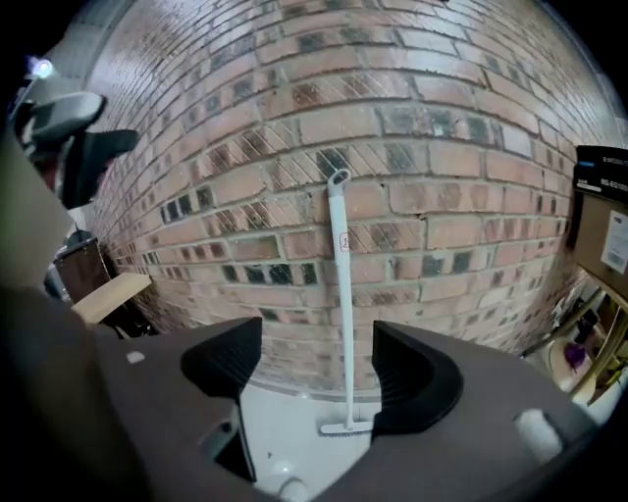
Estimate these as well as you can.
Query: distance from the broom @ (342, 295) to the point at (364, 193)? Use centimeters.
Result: 15.9 cm
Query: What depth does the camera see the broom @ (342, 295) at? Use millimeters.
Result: 224 mm
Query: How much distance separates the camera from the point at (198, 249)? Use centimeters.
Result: 30.7 cm
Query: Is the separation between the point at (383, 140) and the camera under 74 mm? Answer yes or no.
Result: No
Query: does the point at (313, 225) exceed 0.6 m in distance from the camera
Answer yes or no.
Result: No
